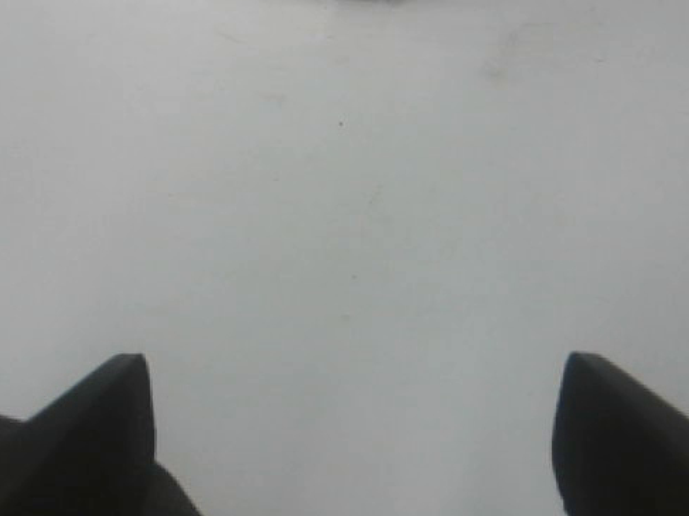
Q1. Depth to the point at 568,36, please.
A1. 18.0 inches

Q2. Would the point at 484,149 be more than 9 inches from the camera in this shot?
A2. yes

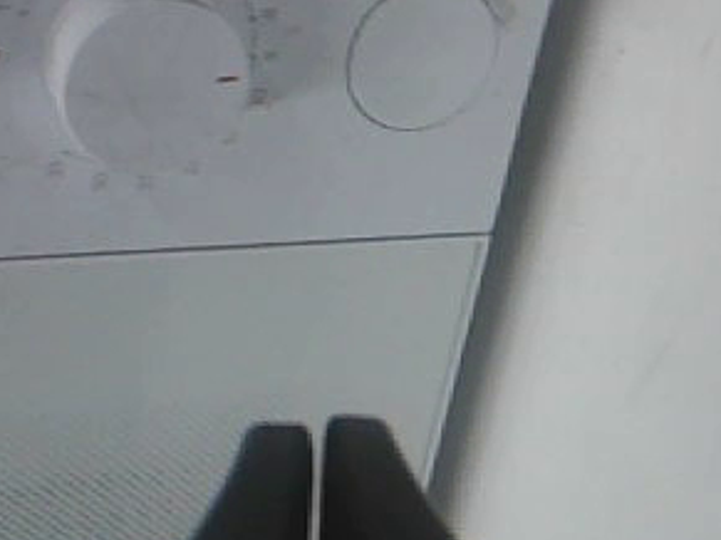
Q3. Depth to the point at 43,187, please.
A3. 9.8 inches

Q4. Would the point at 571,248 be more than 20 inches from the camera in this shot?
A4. no

